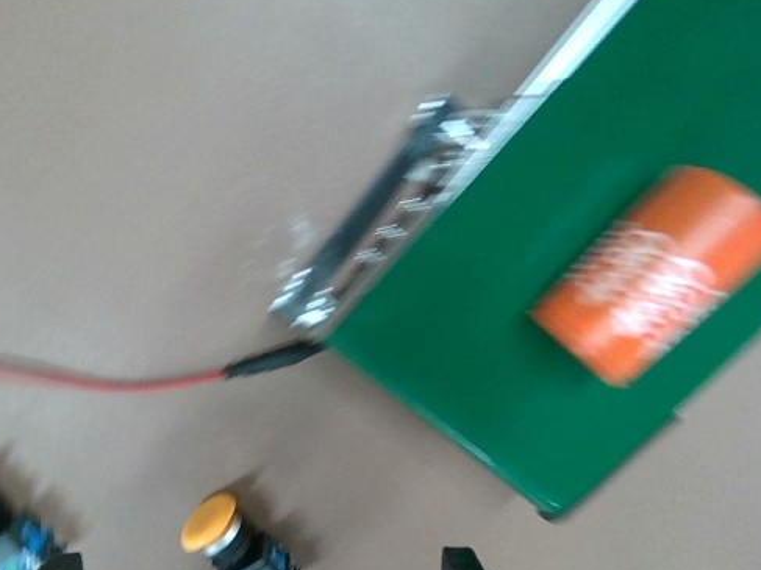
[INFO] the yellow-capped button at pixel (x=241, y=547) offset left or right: 2.8cm to the left
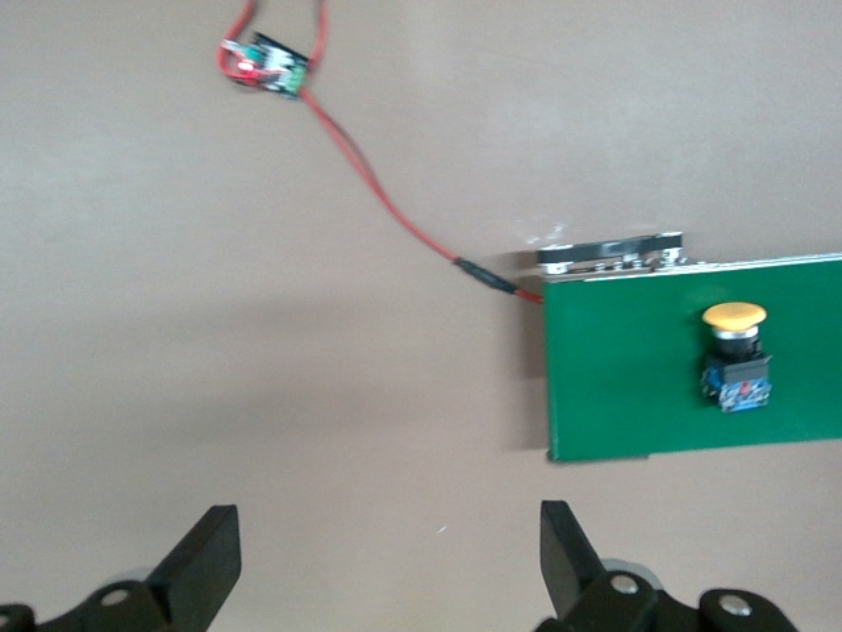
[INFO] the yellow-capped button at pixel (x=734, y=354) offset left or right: 24.1cm to the right
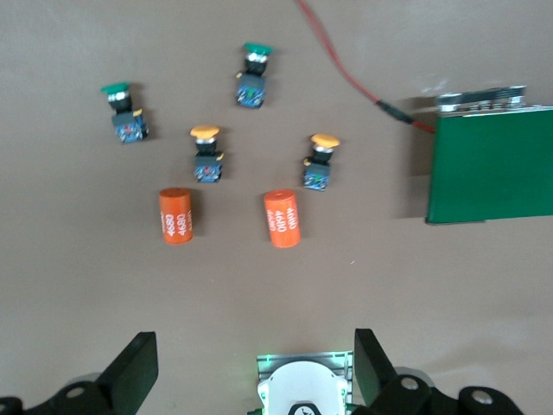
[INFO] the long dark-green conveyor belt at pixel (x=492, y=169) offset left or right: 29.4cm to the right
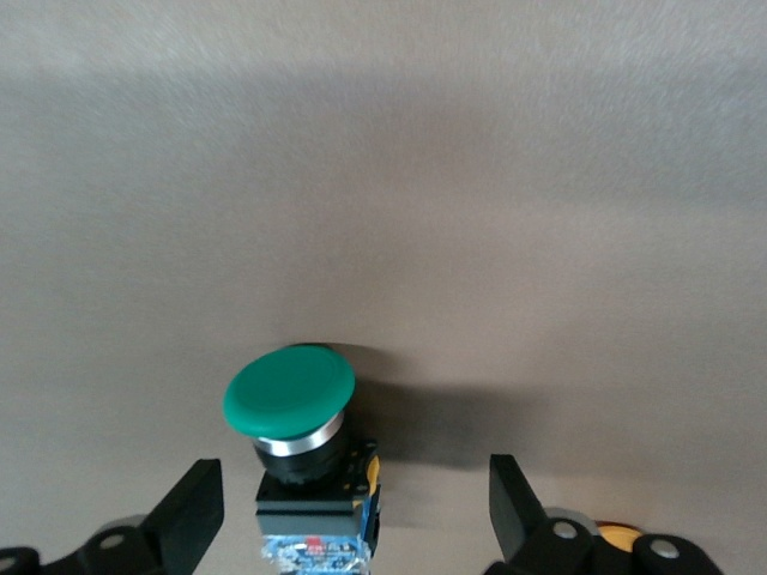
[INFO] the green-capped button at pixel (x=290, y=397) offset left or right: 1.7cm to the left
